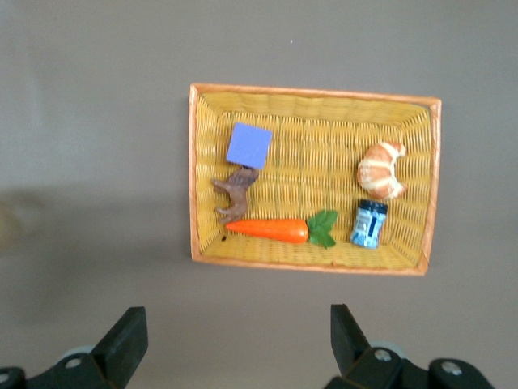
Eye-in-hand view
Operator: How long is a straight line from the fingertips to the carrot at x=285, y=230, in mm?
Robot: 381 mm
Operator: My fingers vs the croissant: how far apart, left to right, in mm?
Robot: 204 mm to the right
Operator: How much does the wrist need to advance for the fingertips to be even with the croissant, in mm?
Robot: 353 mm
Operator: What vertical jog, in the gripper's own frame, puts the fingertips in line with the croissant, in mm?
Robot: 51 mm up
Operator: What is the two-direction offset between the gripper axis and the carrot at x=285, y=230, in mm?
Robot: 57 mm to the right, then 44 mm down
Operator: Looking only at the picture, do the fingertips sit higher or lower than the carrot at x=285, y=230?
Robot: lower
